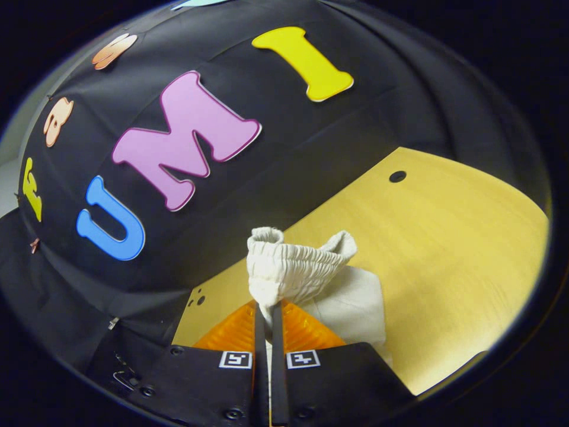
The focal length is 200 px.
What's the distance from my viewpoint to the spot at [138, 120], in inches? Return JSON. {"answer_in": 12.8}
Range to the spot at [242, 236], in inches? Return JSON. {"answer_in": 24.8}
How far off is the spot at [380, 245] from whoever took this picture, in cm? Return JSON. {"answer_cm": 34.7}
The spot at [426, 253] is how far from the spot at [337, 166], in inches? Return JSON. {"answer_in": 15.8}
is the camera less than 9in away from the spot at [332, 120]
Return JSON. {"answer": false}
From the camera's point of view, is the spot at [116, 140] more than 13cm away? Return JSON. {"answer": true}
